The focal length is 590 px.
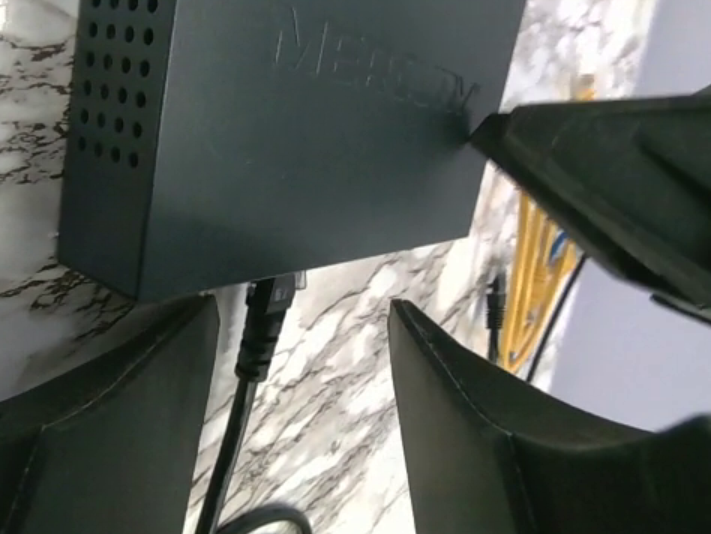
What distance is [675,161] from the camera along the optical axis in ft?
0.55

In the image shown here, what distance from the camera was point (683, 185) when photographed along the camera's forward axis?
0.17 metres

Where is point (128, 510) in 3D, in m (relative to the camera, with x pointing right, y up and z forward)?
(-0.036, -0.039, 0.092)

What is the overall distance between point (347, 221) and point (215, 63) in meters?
0.06

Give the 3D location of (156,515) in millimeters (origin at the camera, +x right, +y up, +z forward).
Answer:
(-37, -46, 109)

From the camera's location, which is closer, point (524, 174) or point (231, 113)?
point (231, 113)

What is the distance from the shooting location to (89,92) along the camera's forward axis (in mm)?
100

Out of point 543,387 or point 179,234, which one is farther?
point 543,387

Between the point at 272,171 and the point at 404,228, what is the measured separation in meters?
0.07

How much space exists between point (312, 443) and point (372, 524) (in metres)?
0.11

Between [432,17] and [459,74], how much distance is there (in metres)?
0.03

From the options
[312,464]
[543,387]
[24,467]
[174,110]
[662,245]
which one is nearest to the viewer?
[24,467]

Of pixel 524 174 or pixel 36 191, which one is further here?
pixel 524 174

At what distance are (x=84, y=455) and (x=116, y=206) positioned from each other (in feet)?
0.14

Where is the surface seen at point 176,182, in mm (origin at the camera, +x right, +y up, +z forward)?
(-30, 14, 97)

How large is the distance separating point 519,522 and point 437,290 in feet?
0.78

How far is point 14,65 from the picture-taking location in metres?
0.09

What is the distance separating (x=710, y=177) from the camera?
16.6 cm

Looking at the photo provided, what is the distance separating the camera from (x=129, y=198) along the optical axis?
9.5 cm

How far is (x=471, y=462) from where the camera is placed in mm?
71

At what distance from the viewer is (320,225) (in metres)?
0.14

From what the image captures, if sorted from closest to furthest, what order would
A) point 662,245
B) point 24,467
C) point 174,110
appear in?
point 24,467
point 174,110
point 662,245

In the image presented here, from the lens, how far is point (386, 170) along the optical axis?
15.8 cm
